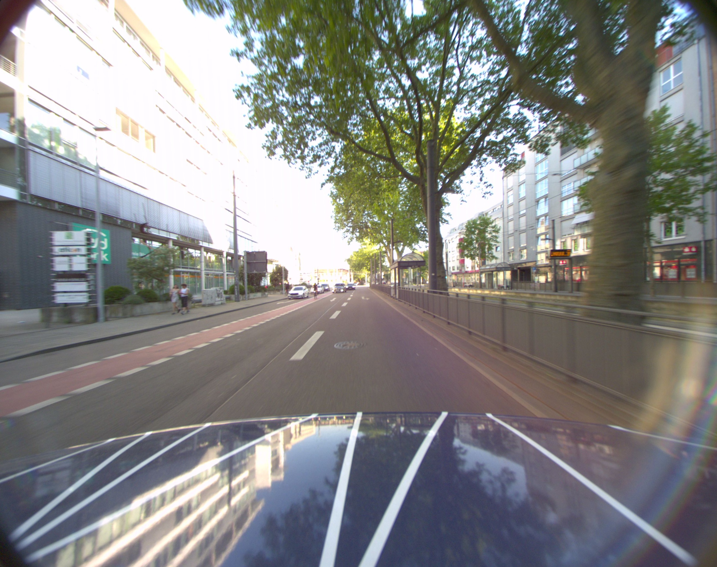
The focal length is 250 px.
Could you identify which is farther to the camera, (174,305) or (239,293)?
(239,293)

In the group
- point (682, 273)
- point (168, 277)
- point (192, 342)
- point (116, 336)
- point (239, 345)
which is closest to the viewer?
point (239, 345)

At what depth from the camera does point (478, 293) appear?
92.9ft

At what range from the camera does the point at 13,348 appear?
7534mm

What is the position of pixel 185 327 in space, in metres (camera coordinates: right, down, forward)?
(-8.00, 1.89, 11.53)

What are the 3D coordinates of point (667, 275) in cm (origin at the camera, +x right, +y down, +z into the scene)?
(2907, -107, 2379)

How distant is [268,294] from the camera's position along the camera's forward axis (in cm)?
3193

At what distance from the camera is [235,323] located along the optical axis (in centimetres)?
1221

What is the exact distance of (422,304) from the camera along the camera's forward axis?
1001 cm

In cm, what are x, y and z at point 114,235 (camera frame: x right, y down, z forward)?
(-1954, -403, 2007)

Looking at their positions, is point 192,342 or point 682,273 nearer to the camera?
point 192,342

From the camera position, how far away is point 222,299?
67.4 ft

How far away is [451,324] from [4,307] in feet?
78.8

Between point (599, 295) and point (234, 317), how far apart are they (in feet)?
50.8

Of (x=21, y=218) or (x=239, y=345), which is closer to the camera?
(x=239, y=345)

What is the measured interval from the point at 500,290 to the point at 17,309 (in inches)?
1427

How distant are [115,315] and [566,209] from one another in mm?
47743

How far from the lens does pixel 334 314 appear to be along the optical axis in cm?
1364

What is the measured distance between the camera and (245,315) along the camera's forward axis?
15030 millimetres

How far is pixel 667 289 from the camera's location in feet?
46.4

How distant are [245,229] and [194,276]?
1399 centimetres

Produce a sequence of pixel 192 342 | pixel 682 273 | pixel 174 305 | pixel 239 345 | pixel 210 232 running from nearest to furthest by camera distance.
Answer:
pixel 239 345
pixel 192 342
pixel 174 305
pixel 682 273
pixel 210 232

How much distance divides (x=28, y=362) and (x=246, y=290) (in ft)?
60.0
